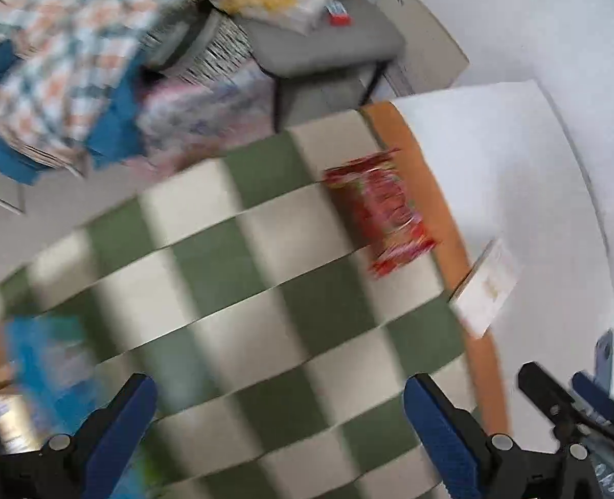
> Between the grey stool @ x=327, y=40 and the red snack packet @ x=384, y=214, which is at greater depth? Reply in plain English.
The grey stool is more distant.
> Distance between the blue packet @ x=57, y=362 and the white paper card @ x=489, y=291 please
[m] Reply in plain English.
It's about 0.407 metres.
> How far back from the lens is the blue packet @ x=57, y=362? [m] Reply in plain English.
I'd say 0.172 metres.
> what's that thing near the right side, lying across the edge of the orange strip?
it's a small, flat, whitish rectangular item, a bit like a card or a little box.
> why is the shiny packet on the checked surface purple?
it's not purple, it's red.
> What distance is the white paper card @ x=489, y=291 from the camera at? [m] Reply in plain English.
About 0.293 metres.
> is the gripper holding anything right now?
no, its fingers are open with nothing between them.
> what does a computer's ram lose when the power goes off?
the data stored in it
